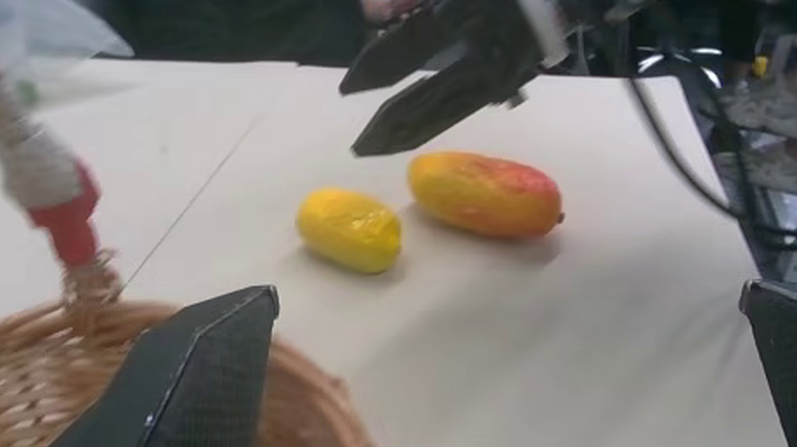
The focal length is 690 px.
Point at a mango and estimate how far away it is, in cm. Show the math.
Position in the image: (485, 194)
Opposite edges: (409, 181), (561, 211)
Size in pixels = sqrt((561 - 409)^2 + (211 - 181)^2) = 155 px
True size: about 10.8 cm
Distance = focal length * true size / size in pixels = 690 * 10.8 / 155 = 48.1 cm
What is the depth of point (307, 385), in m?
0.224
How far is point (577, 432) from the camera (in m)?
0.338
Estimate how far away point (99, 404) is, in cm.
6.7
